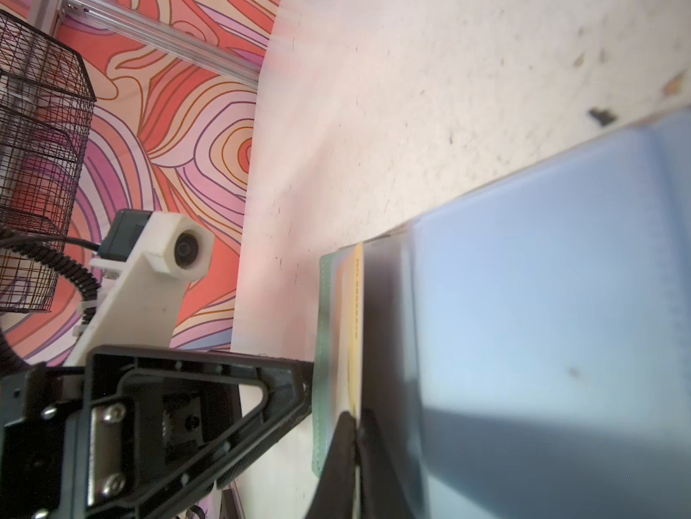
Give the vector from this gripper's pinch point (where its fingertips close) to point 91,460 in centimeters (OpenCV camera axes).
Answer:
(-8.6, 1.3, 0.5)

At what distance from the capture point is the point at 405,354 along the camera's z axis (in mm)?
89

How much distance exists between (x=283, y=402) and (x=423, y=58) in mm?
137

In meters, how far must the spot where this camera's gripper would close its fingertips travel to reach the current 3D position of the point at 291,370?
0.030

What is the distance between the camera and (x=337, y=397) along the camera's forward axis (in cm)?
12.0

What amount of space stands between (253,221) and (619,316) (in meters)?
0.472

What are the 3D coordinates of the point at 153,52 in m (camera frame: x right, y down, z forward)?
(-0.408, -0.414, 0.626)

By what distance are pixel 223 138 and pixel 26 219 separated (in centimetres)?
35.9

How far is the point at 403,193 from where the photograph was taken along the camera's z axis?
116mm

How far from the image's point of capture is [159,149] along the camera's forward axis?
1.977 ft

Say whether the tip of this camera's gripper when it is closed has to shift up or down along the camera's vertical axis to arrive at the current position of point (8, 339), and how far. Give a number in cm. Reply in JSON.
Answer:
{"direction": "down", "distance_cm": 6.7}

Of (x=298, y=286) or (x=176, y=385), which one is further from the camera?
(x=298, y=286)

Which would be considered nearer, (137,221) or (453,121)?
(453,121)

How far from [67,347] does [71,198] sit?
23.2 cm

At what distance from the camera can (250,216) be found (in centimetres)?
51.6

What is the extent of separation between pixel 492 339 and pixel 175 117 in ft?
2.457

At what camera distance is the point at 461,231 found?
7.3 cm

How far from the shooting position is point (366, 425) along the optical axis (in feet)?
0.269

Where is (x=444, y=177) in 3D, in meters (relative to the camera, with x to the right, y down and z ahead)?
(0.033, -0.026, 0.096)

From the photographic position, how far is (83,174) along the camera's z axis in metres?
0.540

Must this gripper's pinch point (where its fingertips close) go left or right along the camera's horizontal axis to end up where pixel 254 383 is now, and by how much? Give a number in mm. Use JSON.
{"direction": "left", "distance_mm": 36}

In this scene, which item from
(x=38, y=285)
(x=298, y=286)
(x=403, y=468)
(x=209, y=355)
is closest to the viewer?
(x=403, y=468)

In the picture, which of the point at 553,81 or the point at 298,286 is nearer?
the point at 553,81

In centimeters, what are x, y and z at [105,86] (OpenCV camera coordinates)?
(-47.0, -31.8, 57.8)

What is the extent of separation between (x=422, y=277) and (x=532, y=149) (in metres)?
0.041

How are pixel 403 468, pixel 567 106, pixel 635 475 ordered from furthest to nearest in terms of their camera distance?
1. pixel 403 468
2. pixel 567 106
3. pixel 635 475

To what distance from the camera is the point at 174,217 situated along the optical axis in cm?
16.3
